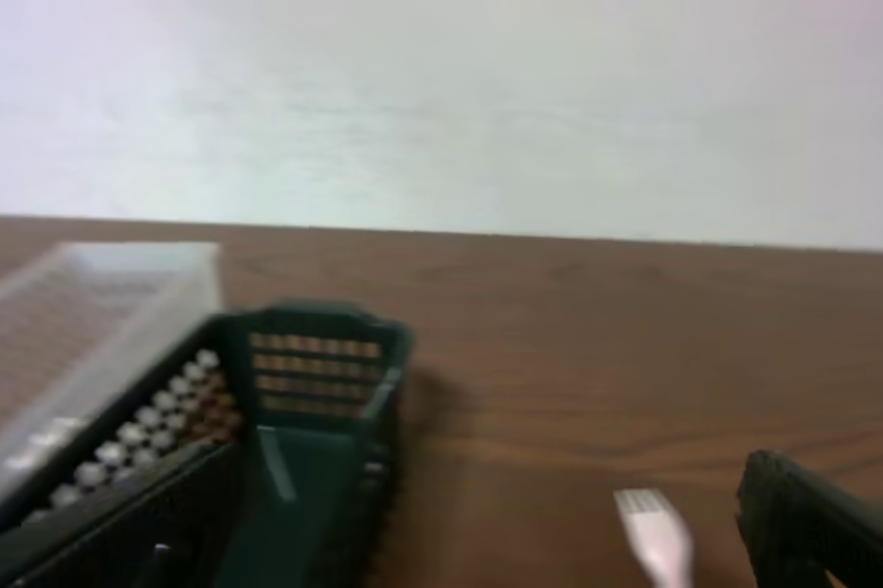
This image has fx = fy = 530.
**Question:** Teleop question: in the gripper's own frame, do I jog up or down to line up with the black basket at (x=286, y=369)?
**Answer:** It's down in the gripper's frame.

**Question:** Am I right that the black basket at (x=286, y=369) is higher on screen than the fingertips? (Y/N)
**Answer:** Y.

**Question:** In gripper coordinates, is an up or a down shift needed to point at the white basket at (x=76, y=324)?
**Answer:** The gripper should go down.

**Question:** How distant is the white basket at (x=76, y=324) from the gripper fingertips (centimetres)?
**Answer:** Approximately 42.6 cm.

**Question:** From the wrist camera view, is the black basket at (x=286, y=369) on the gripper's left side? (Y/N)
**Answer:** Y

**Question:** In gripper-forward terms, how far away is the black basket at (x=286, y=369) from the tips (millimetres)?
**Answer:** 206 mm in the pointing direction.

